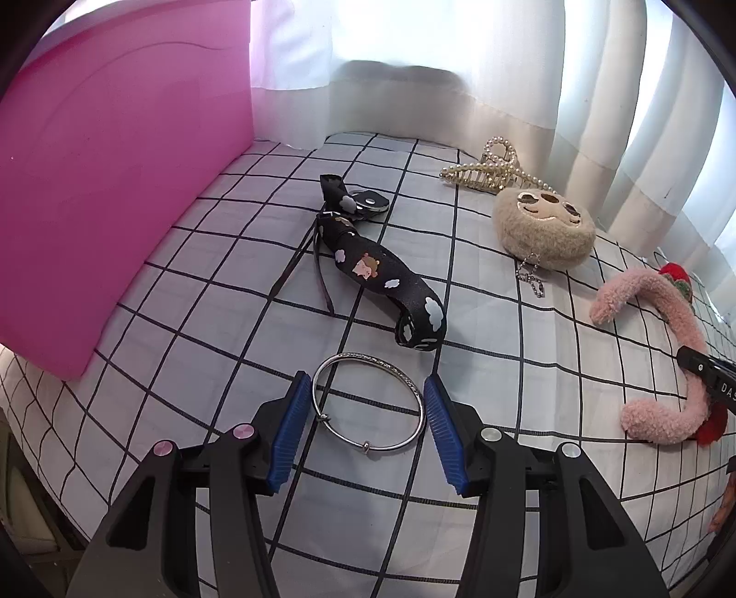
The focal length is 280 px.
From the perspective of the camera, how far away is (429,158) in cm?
24.3

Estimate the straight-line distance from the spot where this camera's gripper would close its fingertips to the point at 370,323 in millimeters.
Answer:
30

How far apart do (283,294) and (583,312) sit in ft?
0.644

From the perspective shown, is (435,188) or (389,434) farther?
(435,188)

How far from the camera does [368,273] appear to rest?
14.0 centimetres

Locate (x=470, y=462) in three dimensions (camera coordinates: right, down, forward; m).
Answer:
(0.028, 0.042, 0.064)

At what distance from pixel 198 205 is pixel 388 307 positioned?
0.184 metres

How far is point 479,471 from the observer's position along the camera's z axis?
0.199 ft

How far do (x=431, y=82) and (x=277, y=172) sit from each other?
7.18 inches

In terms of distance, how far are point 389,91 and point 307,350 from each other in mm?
274

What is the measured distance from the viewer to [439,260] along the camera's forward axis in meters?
0.169

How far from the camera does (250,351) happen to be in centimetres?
13.2

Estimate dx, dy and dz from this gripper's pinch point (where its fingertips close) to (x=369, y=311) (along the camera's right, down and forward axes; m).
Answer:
(0.001, -0.033, 0.017)

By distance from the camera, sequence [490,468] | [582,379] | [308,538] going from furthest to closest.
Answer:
[582,379] > [308,538] > [490,468]

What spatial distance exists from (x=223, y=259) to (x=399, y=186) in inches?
5.65

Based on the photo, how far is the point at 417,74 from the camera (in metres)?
0.211

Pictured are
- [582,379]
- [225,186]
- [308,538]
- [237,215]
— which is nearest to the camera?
[308,538]

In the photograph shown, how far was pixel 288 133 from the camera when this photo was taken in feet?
0.783

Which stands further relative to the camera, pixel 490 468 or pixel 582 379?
pixel 582 379

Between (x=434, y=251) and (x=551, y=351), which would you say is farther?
(x=434, y=251)

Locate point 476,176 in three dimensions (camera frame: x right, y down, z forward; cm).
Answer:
(9.2, -11.1, 20.8)

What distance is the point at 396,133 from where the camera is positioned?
0.272m

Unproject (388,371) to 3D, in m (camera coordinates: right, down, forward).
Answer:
(0.009, 0.030, 0.130)

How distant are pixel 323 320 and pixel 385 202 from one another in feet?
0.331

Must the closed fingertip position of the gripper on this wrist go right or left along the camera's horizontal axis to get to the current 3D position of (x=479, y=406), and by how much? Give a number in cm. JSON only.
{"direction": "right", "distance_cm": 5.3}

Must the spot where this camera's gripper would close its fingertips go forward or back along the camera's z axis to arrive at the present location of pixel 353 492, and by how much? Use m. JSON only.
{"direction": "back", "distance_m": 0.031}

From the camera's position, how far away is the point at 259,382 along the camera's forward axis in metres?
0.124
